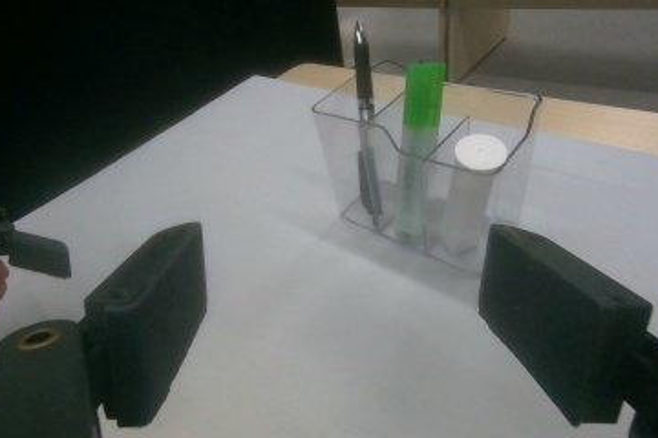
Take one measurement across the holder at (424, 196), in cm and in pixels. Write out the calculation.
Physical size ≈ 13.5 cm
Edge pixels: (322, 142), (525, 188)
Apparent size = √((525 − 322)² + (188 − 142)²) = 208 px
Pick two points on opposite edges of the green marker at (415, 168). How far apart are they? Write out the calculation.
Physical size ≈ 12.1 cm
Edge pixels: (408, 241), (427, 63)
Apparent size = √((427 − 408)² + (241 − 63)²) = 179 px
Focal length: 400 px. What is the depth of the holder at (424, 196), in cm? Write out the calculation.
Depth = focal length × physical size / apparent size = 400 × 13.5 / 208 = 26.0 cm
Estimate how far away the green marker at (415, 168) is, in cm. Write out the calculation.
Depth = focal length × physical size / apparent size = 400 × 12.1 / 179 = 27.0 cm
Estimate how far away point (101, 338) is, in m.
0.064
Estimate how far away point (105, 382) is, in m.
0.065
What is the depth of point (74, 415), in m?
0.046
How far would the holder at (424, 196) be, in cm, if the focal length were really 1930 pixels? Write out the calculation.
Depth = focal length × physical size / apparent size = 1930 × 13.5 / 208 = 125.3 cm
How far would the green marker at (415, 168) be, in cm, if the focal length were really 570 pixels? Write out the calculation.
Depth = focal length × physical size / apparent size = 570 × 12.1 / 179 = 38.5 cm
